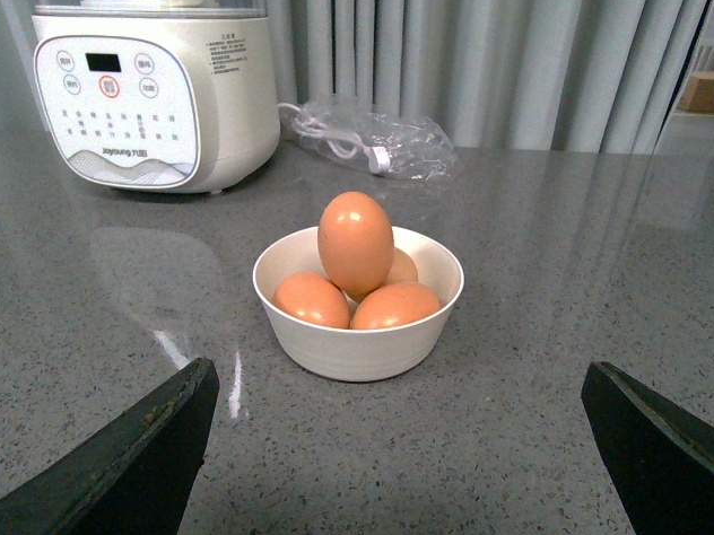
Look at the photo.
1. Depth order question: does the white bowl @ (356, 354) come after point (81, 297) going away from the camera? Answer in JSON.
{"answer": false}
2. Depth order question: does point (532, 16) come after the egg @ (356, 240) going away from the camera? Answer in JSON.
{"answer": true}
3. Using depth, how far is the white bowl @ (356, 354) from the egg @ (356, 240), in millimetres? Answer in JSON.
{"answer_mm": 59}
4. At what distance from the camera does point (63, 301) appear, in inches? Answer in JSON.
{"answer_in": 12.0}
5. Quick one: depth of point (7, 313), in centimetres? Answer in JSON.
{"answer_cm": 29.2}
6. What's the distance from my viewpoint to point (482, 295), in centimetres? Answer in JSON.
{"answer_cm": 32.0}
